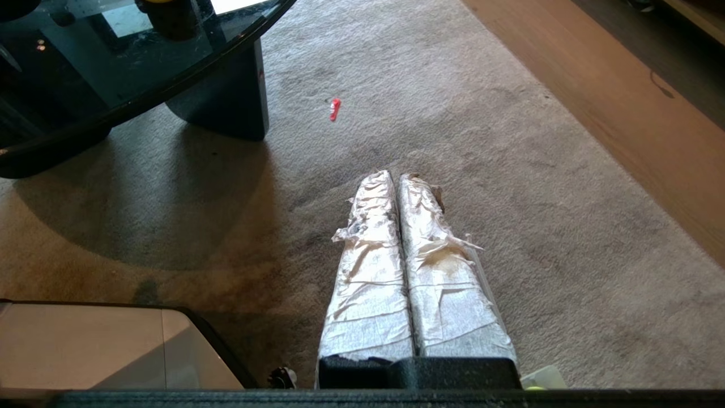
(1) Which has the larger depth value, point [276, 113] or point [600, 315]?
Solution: point [276, 113]
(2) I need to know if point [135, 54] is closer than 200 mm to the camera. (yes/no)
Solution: no
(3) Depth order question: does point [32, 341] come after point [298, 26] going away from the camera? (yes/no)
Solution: no
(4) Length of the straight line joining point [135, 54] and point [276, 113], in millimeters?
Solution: about 513 mm
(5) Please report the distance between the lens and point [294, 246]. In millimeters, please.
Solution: about 732 mm
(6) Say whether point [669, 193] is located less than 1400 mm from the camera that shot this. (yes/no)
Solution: yes
